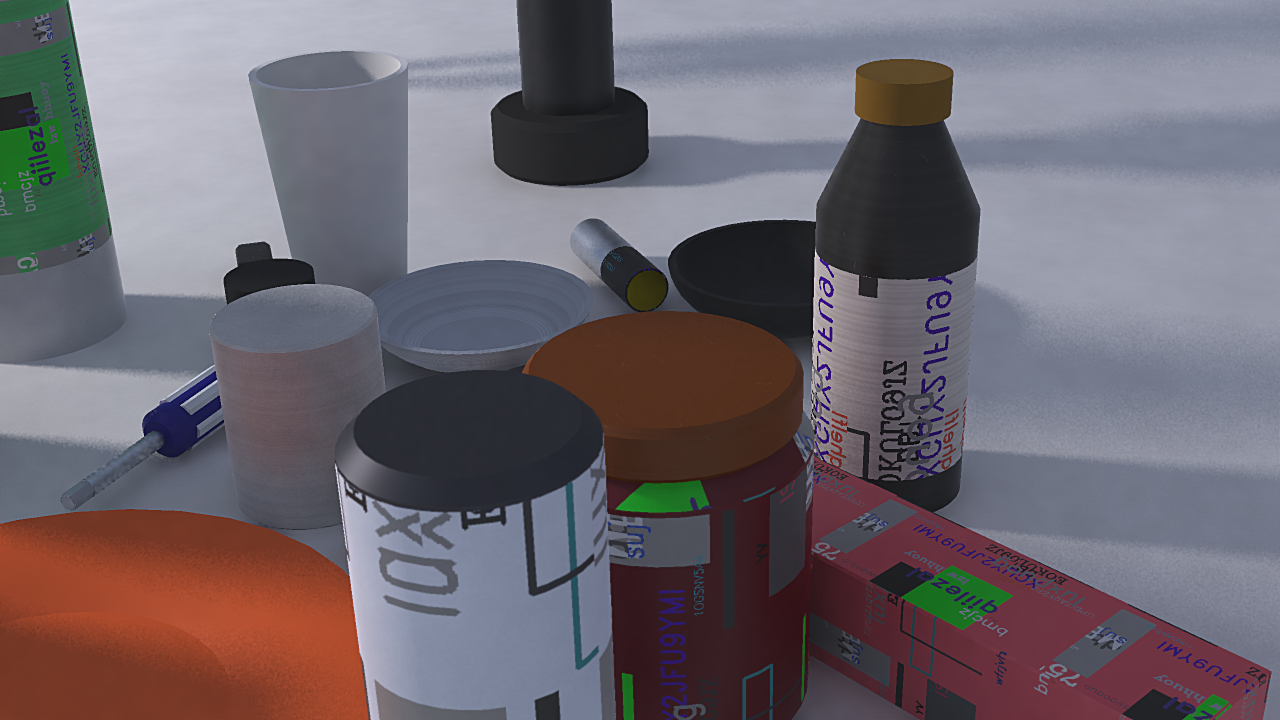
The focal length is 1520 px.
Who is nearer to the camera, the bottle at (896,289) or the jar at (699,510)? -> jar
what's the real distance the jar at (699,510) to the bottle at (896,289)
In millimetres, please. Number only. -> 144
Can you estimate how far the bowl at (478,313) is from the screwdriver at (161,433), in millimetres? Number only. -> 159
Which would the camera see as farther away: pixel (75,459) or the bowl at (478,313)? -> bowl at (478,313)
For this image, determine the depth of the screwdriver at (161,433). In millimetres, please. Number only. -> 556
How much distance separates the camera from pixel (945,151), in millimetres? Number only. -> 474
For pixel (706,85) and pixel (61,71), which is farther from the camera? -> pixel (706,85)
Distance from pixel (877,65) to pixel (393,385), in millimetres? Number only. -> 244
